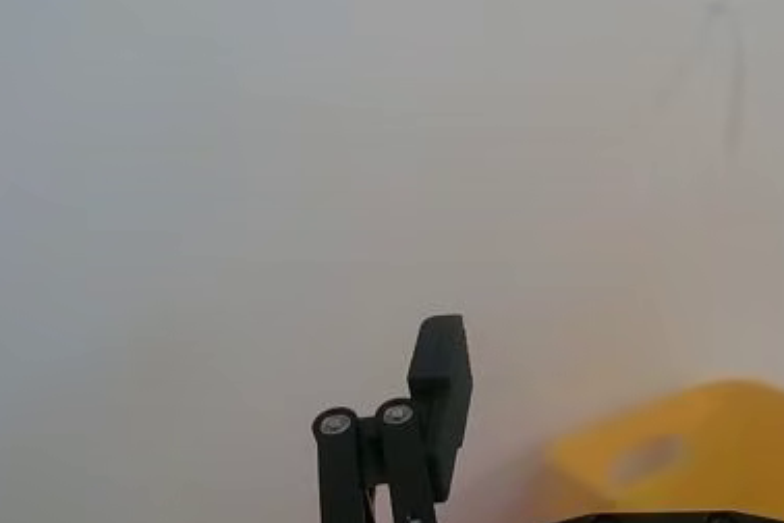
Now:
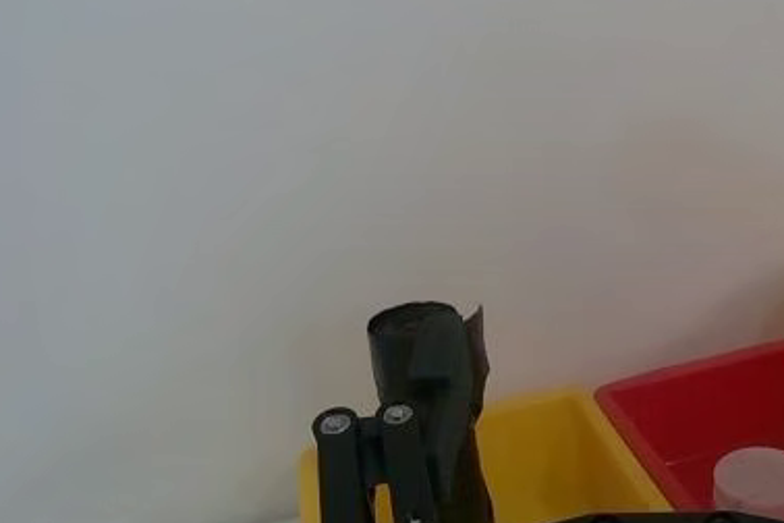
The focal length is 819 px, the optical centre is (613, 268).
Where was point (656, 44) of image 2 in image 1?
[345, 239]
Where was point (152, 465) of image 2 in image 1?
out of view
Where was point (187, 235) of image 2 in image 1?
out of view
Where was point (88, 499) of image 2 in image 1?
out of view
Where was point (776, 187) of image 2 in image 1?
[497, 374]
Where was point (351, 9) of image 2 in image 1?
out of view
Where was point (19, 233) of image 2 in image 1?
out of view
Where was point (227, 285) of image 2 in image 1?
out of view
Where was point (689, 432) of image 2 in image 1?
out of view
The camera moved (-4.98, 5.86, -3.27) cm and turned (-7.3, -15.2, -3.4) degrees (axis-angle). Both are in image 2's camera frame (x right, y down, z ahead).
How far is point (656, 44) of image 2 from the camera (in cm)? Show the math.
In image 1: (345, 239)
Lens distortion: small
Without the rotation = (345, 239) rotated by (7.3, 15.2, 3.4) degrees = (575, 128)
Shift in y = 128 − 44 = 84 px
Pixels from centre = 128 − 268 = -140 px
Depth = (focal length × move down − pixels from centre × move ahead) ÷ shift = (819 × 5.86 − (-140) × (-3.27)) ÷ 84 = (4799.34 − 457.8) ÷ 84 = 4341.54 ÷ 84 = 51.7 cm
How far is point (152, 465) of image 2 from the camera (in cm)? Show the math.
In image 1: out of view, so can't triangulate
Estimated depth ≈ 48.4 cm
